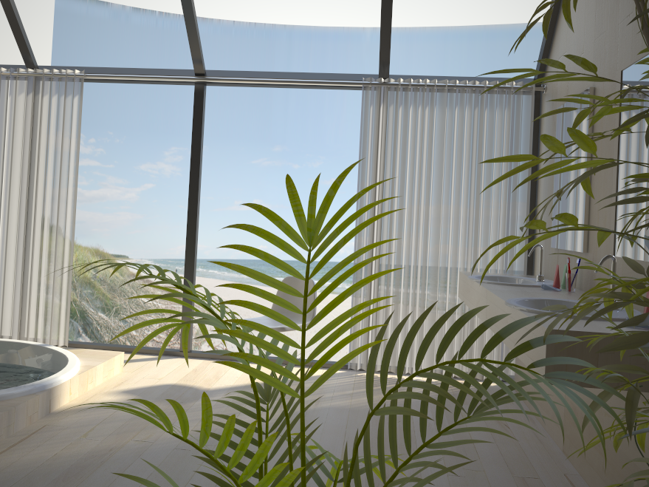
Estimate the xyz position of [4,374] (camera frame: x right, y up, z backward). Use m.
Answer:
(-1.99, -0.81, -4.05)

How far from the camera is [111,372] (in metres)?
4.21

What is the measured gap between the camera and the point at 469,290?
13.0ft

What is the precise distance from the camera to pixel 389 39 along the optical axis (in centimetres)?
446

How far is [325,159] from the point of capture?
49.4 feet

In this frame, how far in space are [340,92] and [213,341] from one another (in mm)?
6449

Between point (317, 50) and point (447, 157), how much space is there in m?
11.1

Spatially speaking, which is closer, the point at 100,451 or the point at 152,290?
the point at 100,451

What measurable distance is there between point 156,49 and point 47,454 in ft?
42.3

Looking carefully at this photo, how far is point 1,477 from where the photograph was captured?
262 centimetres

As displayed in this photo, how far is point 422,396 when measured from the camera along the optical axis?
94 centimetres

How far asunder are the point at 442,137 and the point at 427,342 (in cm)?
368

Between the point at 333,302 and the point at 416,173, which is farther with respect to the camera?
the point at 416,173

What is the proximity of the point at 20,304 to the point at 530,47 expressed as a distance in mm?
12279

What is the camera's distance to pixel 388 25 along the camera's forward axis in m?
4.38

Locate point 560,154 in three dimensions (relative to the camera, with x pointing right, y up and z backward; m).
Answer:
(1.43, 0.54, -3.97)

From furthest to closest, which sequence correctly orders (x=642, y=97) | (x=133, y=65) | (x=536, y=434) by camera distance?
(x=133, y=65)
(x=536, y=434)
(x=642, y=97)

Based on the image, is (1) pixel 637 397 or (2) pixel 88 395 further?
(2) pixel 88 395

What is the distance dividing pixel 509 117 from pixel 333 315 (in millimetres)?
10978

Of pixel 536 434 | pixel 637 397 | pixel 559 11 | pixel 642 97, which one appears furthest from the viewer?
pixel 559 11

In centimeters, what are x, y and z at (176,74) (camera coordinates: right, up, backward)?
(-112, 127, -484)

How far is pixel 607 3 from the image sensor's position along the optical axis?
326 cm

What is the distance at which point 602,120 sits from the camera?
3.28 m
